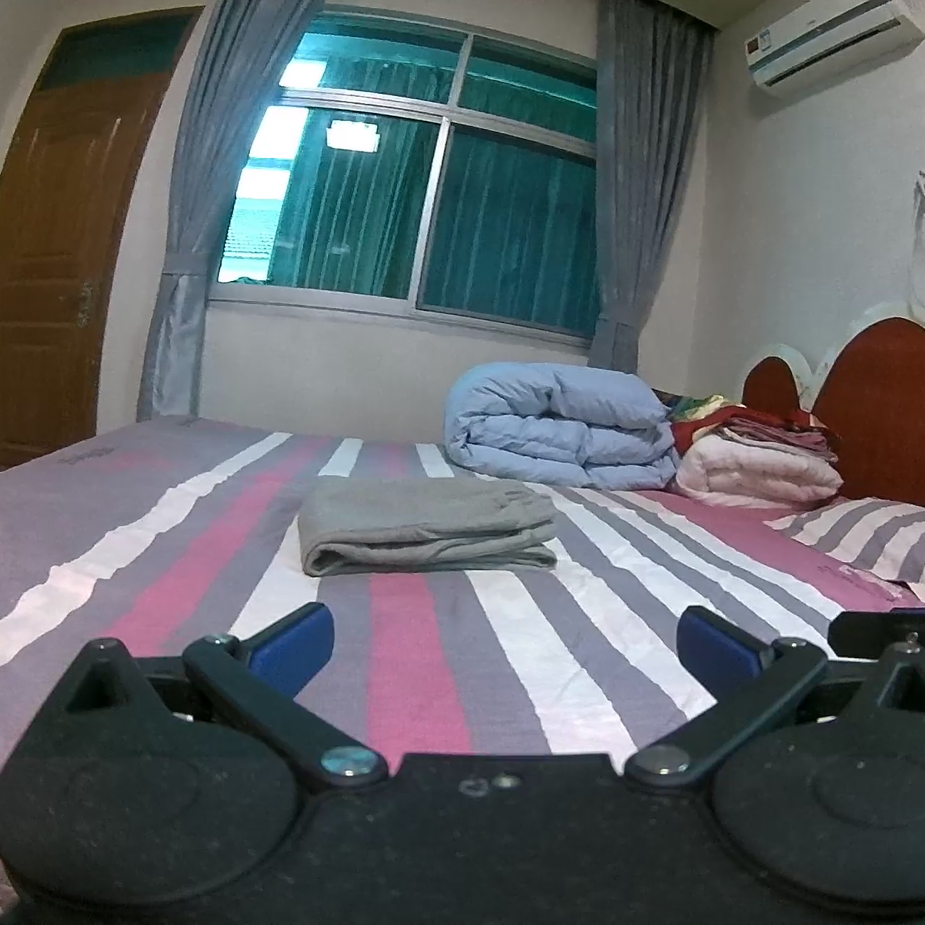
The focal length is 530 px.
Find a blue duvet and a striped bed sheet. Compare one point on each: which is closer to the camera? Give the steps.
Blue duvet: at (529, 422), depth ≈ 115.0 cm
Striped bed sheet: at (158, 534), depth ≈ 47.1 cm
Comparison: 47.1 < 115.0
Answer: striped bed sheet
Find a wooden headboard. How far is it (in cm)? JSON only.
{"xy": [894, 396], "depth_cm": 109.9}
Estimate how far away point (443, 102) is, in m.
1.769
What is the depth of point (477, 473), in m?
1.092
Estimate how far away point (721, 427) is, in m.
1.188
